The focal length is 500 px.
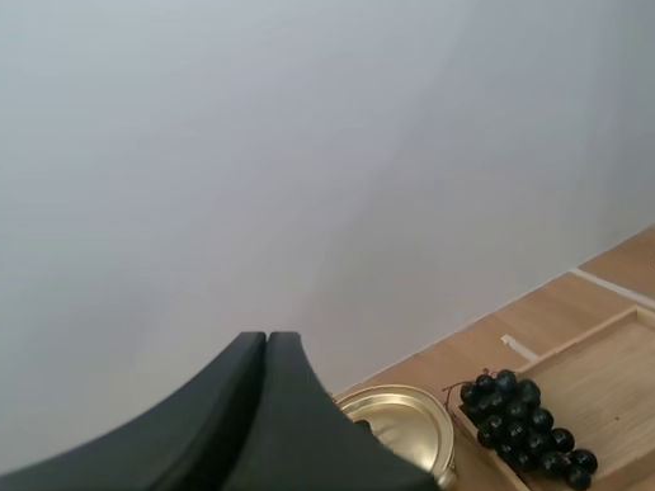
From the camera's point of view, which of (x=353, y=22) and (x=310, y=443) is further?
(x=353, y=22)

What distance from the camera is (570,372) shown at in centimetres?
56.1

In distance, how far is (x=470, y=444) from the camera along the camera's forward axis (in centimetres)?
53.6

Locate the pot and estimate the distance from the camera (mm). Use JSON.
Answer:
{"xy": [399, 415], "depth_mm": 514}

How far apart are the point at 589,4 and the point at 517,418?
1.743ft

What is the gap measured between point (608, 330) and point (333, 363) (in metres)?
0.34

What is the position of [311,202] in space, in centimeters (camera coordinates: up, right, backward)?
(5.3, -2.0, -60.8)

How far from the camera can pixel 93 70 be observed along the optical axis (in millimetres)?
497

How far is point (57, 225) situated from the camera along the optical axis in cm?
53.3

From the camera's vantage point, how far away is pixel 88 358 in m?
0.59

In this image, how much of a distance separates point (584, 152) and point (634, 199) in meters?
0.13

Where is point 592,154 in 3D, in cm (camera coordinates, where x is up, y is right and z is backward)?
(13.1, 37.8, -70.2)

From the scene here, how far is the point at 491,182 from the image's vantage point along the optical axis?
2.198 feet

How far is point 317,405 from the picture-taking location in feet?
0.27

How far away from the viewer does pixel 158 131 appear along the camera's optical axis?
53.3cm

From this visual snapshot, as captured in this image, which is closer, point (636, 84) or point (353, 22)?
point (353, 22)

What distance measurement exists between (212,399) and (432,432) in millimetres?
440

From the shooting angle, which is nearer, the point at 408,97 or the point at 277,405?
the point at 277,405
